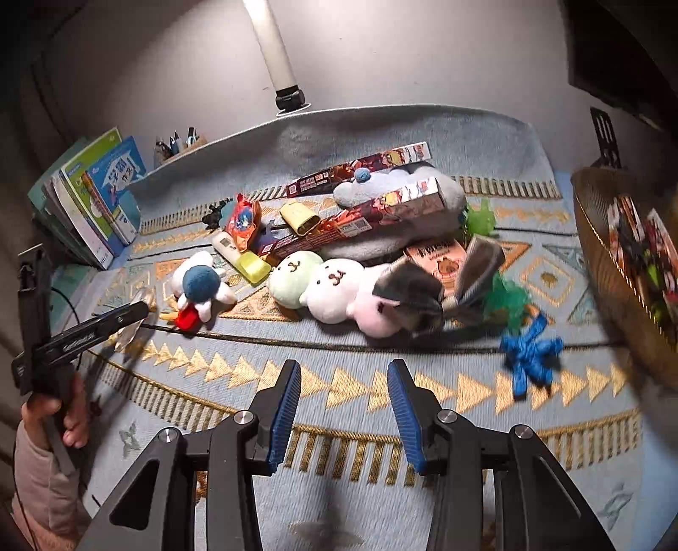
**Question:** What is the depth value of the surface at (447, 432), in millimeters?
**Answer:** I'd estimate 69 millimeters.

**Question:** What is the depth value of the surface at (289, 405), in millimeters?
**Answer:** I'd estimate 93 millimeters.

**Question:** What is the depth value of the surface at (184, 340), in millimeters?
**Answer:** I'd estimate 220 millimeters.

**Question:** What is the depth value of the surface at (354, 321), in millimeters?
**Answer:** I'd estimate 193 millimeters.

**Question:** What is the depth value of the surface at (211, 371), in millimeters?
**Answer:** I'd estimate 191 millimeters.

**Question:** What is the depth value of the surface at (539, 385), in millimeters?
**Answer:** I'd estimate 129 millimeters.

